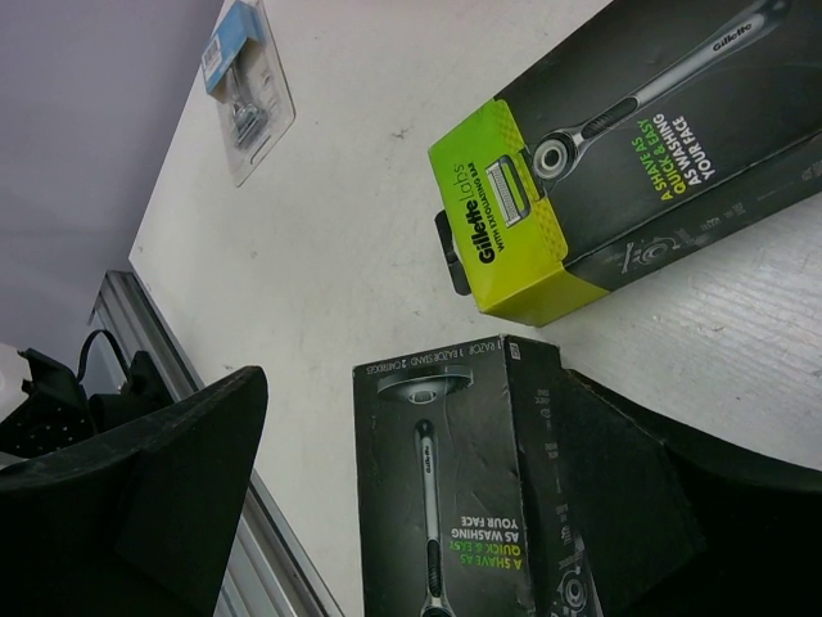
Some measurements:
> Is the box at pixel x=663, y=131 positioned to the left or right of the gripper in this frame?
right
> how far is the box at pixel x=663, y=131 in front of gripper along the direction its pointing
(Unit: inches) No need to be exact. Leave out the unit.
3
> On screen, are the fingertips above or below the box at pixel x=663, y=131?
below
